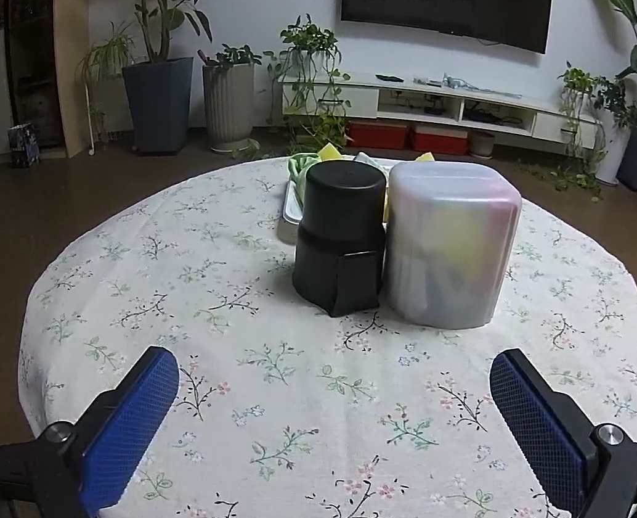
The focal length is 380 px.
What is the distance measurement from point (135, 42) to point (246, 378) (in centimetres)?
227.5

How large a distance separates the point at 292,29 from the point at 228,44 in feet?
1.399

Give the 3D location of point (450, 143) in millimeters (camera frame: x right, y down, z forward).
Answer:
(783, -683, 2104)

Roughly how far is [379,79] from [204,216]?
180.3 centimetres

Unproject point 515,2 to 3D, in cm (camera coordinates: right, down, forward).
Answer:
(119.6, -155.7, 169.7)

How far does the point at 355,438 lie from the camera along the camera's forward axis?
23.3 cm

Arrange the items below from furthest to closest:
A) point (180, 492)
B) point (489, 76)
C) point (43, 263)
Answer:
point (489, 76) > point (43, 263) > point (180, 492)

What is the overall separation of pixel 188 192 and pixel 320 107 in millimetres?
1490

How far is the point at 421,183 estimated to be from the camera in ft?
0.941

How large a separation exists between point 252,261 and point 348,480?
9.73 inches

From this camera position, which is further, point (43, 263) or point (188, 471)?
point (43, 263)

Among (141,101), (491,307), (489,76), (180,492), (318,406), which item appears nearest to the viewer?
(180,492)

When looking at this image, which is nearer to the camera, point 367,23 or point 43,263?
point 43,263

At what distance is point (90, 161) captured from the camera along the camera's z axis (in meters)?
1.939

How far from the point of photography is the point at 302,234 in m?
0.333

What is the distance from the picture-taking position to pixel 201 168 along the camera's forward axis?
183.6cm

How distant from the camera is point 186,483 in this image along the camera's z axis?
196 mm

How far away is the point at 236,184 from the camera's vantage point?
0.558m

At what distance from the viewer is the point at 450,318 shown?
31.6 centimetres

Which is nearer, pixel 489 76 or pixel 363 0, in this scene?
pixel 363 0

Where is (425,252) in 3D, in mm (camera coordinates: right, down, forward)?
(83, -5, 288)

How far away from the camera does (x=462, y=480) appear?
7.92 inches

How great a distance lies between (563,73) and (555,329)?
8.191ft
